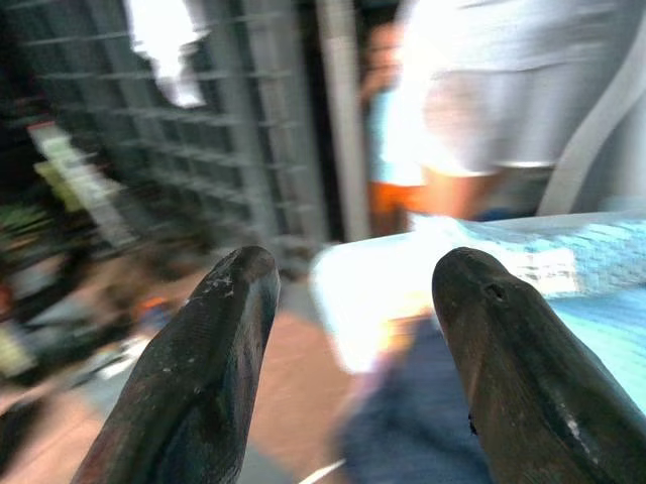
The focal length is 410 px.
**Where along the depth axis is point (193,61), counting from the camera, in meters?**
~1.097m.

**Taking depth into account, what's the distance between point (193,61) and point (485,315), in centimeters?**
~120.1cm.

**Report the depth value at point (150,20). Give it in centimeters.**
~102.3cm.

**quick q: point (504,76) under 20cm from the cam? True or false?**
False.

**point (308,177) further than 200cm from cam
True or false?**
False.

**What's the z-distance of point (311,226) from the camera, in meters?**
~1.187m.

